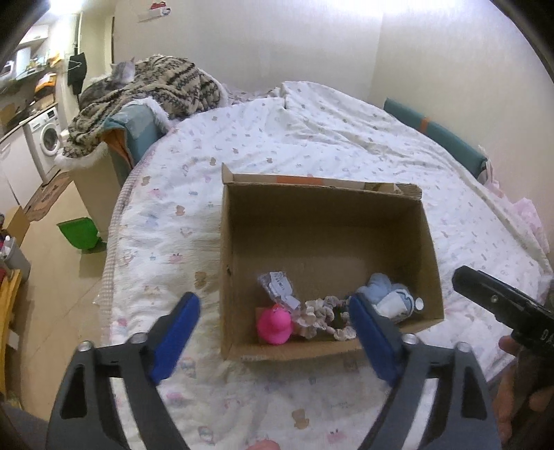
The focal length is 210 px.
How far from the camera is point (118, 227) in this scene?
12.54 inches

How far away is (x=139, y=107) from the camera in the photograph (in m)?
0.397

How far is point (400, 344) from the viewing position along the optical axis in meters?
0.064

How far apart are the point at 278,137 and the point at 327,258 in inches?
23.85

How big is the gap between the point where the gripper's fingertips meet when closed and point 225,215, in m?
0.116

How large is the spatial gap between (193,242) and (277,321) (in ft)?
0.652

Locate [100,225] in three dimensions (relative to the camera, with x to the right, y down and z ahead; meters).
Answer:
(-0.796, -0.044, 0.740)

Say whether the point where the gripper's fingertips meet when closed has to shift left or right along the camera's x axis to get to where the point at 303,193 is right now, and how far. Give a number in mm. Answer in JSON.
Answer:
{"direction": "right", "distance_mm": 34}

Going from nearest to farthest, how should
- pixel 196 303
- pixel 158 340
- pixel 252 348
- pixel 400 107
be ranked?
1. pixel 158 340
2. pixel 196 303
3. pixel 252 348
4. pixel 400 107

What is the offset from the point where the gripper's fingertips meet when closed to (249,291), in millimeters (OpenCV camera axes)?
(-34, 43, 156)

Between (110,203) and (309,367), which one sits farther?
(110,203)

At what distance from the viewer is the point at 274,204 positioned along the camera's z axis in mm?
269

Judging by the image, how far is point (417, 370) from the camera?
50 millimetres

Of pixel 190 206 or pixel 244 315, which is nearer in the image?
pixel 244 315

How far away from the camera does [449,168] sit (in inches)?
29.38

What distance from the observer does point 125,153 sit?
0.371 metres

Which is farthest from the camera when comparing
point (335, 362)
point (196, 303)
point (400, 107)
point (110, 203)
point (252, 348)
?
point (400, 107)

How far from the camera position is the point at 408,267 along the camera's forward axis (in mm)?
291

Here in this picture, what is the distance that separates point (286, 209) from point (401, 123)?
3.812 feet

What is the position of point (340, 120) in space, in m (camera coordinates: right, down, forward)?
(0.371, -0.644, 1.034)

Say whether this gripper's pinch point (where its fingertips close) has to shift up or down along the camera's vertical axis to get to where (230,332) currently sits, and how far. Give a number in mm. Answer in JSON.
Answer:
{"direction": "down", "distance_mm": 75}

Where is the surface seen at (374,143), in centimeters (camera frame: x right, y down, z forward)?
(43.3, -39.5, 78.7)

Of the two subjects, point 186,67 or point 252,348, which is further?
point 186,67

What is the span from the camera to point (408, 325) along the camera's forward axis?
0.240m

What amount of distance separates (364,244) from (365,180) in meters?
0.328

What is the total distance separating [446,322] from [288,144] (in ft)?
2.307

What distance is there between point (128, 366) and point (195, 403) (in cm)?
20.6
